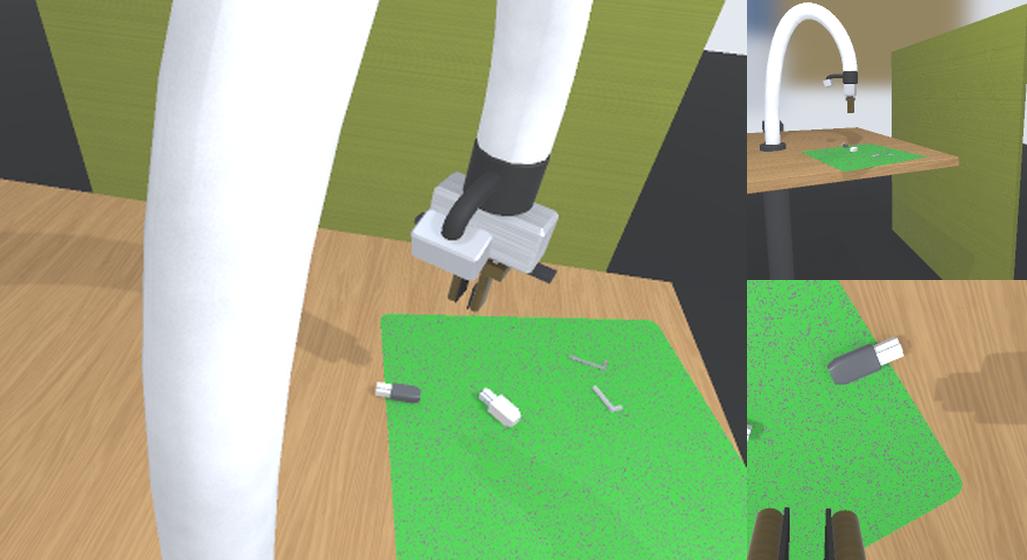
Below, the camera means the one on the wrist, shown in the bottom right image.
(1) Which of these two is further from the camera: the spot at (900, 558), the spot at (794, 355)?
Solution: The spot at (900, 558) is the more distant one.
(2) checking depth order, the spot at (843, 432) or the spot at (988, 510) nearer the camera?
Solution: the spot at (843, 432)
(3) What's the range from the camera to the spot at (935, 386)?
Solution: Somewhere near 24.4 centimeters.
(4) Give an estimate of the distance between the spot at (913, 345) and the spot at (935, 386).
Solution: Best guess: 3.1 centimeters.
